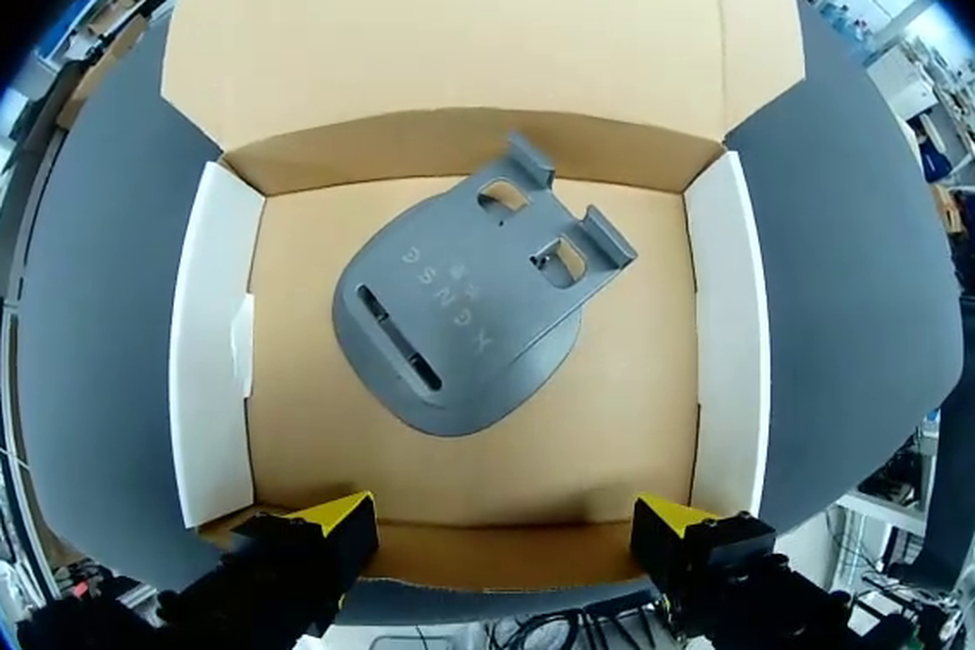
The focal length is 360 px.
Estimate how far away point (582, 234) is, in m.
0.106
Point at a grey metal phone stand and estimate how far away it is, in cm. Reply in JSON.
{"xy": [463, 305], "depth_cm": 10.6}
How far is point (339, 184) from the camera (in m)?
0.123
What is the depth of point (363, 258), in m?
0.105
